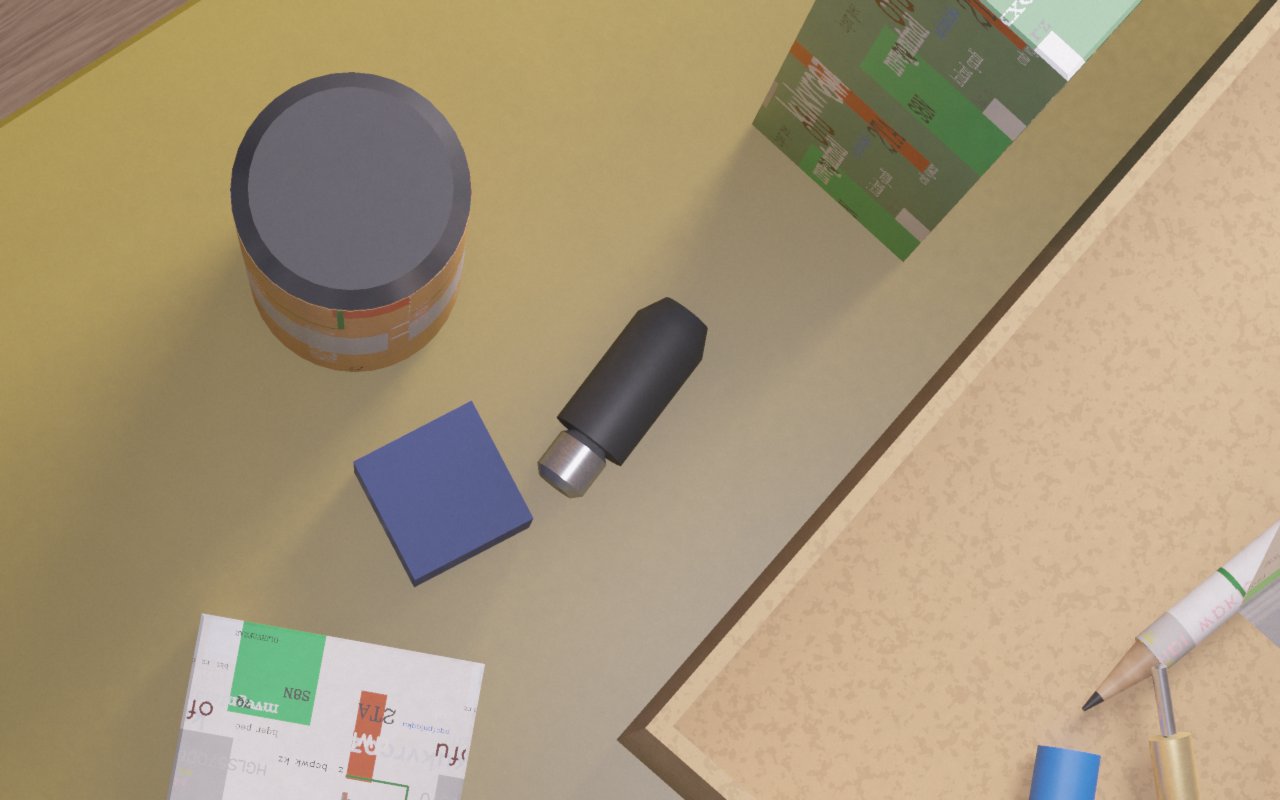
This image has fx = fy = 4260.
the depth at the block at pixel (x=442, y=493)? 103.0 cm
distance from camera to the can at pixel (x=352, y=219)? 93.3 cm
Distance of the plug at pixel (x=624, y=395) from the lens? 104.7 cm
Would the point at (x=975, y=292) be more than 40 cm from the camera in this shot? Yes
